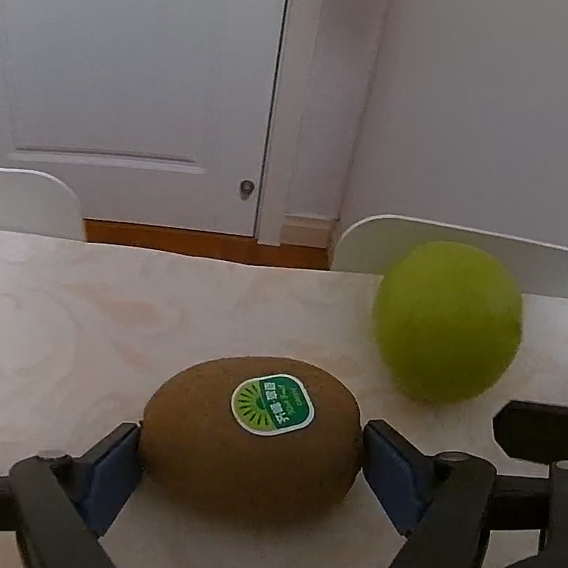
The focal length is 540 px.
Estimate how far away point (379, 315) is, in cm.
17.8
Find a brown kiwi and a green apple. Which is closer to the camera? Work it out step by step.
Brown kiwi: at (252, 440), depth ~ 12.9 cm
Green apple: at (447, 321), depth ~ 16.2 cm
Compare the depths: 12.9 < 16.2
Closer: brown kiwi
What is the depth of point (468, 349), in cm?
16.2
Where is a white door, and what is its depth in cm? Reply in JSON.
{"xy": [117, 29], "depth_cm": 95.8}
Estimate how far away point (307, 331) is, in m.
0.204
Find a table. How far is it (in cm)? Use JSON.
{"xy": [31, 317], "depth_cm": 19.4}
